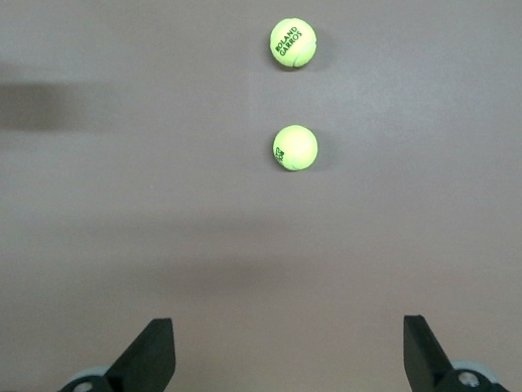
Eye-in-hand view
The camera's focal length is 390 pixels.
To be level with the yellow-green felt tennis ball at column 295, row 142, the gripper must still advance 0.42m.
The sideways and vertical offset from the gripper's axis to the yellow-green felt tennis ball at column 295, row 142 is 0.01m left and 0.07m up.
